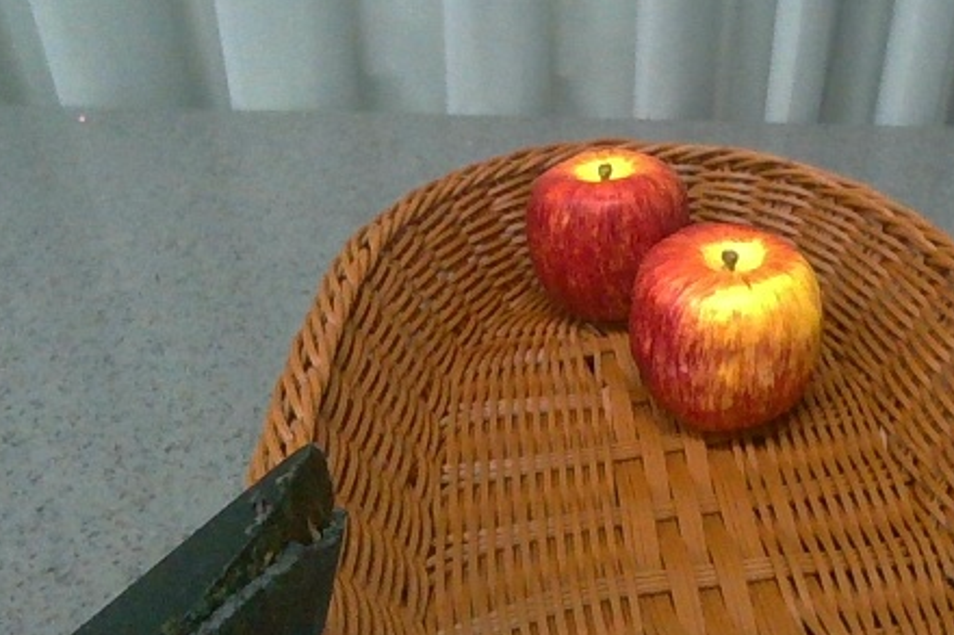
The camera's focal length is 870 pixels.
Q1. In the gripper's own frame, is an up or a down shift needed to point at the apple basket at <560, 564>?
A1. Down

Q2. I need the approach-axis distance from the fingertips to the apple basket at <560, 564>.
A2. 11 centimeters

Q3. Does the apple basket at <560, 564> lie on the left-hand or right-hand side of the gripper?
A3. Left

